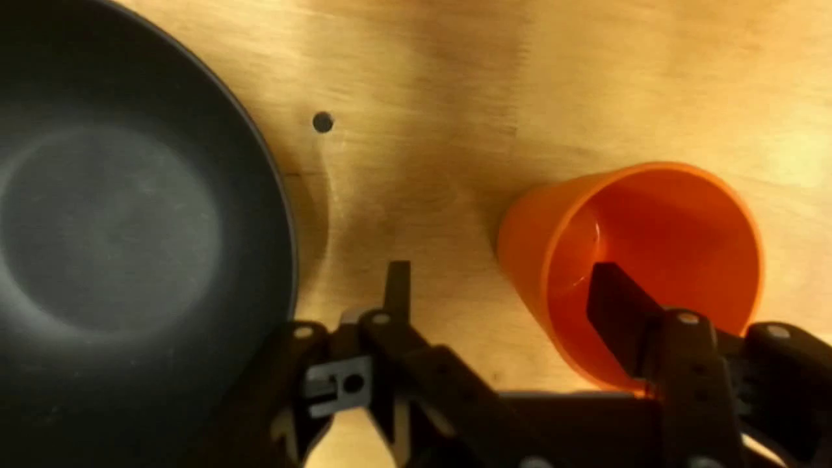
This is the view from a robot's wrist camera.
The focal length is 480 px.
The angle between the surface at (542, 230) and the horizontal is 83 deg.
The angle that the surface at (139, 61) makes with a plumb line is 20 deg.
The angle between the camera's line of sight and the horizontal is 79 deg.
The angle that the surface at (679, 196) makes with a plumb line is 4 deg.
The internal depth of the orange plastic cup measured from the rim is 8.3 centimeters.
